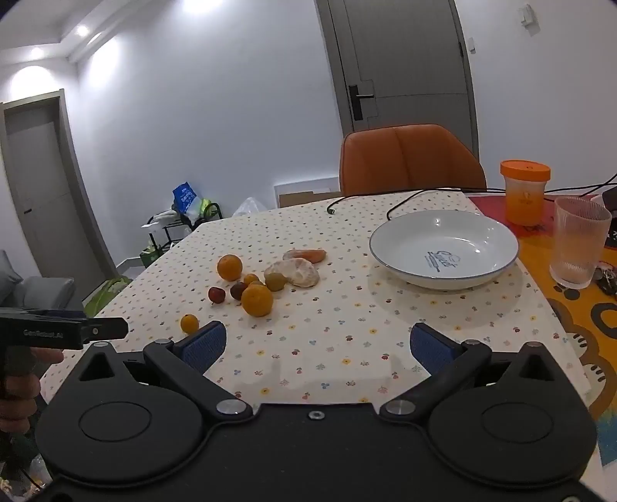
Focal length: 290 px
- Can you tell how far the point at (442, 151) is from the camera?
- approximately 0.80m
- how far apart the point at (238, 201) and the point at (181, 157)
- approximately 0.60m
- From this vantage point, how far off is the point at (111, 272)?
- approximately 2.38m
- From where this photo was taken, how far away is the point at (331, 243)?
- approximately 0.50m
